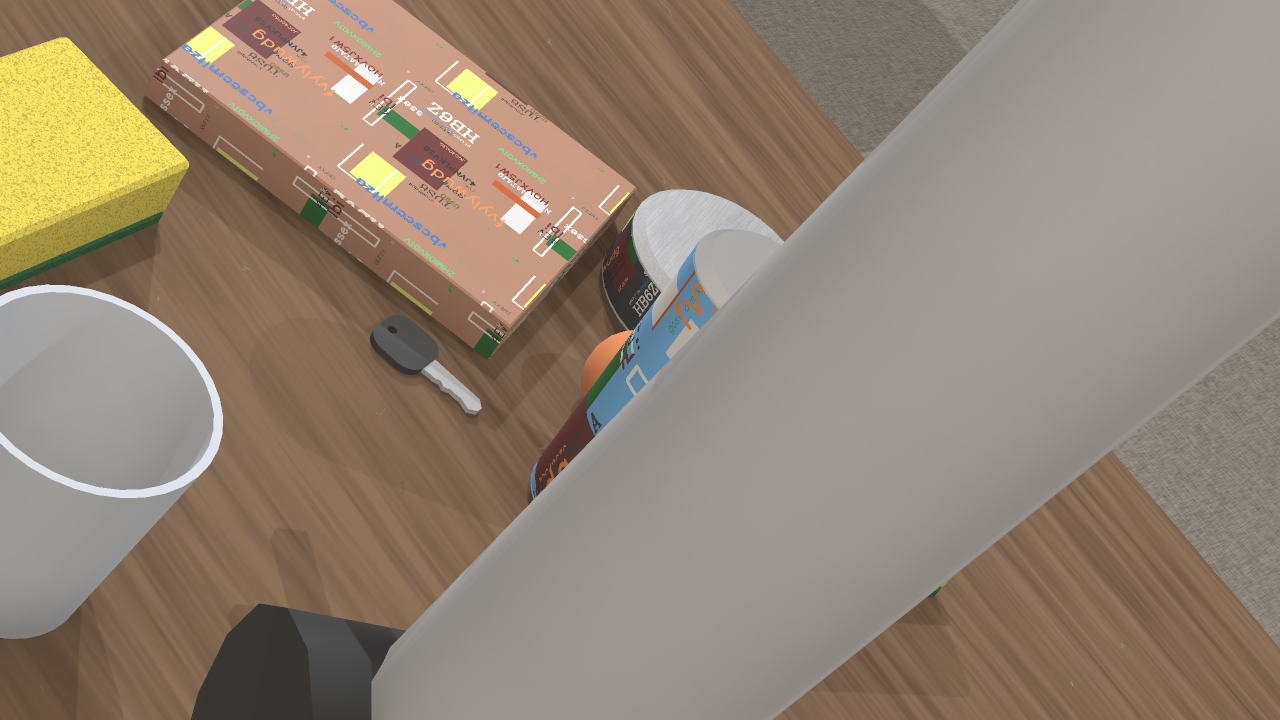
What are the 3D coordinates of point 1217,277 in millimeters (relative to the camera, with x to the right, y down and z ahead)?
(103, -15, 470)

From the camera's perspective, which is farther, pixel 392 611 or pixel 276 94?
pixel 276 94

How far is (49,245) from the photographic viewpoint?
92.3cm

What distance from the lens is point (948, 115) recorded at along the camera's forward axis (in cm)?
49.8

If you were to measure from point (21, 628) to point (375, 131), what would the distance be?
0.992 feet

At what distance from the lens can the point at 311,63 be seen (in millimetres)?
1060

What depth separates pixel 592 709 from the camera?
0.606 m

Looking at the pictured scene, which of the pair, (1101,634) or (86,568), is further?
(1101,634)

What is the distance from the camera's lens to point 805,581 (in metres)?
0.556

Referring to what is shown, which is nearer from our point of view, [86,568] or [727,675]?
[727,675]

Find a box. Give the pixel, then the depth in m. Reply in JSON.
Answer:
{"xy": [397, 153], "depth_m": 1.049}

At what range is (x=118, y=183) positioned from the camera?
93.9cm

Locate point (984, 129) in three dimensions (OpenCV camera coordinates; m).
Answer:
(0.063, -0.042, 0.484)

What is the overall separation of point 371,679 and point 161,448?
0.569ft

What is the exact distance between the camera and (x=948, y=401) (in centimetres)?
50.7

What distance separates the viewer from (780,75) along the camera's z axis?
1.271m

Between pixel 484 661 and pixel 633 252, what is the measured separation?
0.459m

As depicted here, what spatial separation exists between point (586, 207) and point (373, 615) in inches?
9.65
